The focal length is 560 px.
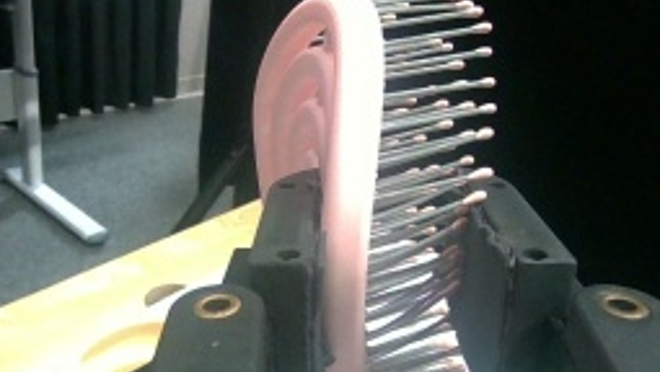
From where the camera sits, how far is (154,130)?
2.38 meters

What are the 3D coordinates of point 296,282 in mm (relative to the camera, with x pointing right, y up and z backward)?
(-5, -13, -76)

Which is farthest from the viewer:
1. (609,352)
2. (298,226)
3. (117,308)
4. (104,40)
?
(104,40)

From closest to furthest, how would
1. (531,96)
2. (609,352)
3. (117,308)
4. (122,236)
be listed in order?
(609,352) < (117,308) < (531,96) < (122,236)

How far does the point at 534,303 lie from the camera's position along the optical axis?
77 mm

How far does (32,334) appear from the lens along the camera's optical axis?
1.463 ft

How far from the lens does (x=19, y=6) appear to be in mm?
1483

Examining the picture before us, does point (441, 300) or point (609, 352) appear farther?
point (441, 300)

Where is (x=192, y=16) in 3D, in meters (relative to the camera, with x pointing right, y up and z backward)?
(-0.637, 0.785, -2.632)

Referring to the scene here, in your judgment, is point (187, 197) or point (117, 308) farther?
point (187, 197)

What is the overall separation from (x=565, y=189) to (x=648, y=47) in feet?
1.02

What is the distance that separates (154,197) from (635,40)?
1477 millimetres

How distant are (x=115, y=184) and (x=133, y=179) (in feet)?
0.22

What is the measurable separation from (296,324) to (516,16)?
3.902ft

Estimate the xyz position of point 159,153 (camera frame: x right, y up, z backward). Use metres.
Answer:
(-0.665, 0.124, -2.196)

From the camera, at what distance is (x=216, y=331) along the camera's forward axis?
66mm

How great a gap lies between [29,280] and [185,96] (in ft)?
5.04

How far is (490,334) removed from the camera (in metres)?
0.08

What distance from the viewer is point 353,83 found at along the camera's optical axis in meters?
0.09

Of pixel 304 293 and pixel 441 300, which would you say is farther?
pixel 441 300

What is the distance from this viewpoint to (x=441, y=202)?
0.321 feet

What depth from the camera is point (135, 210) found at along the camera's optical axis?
180.4 centimetres

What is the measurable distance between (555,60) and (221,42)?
2.718 ft
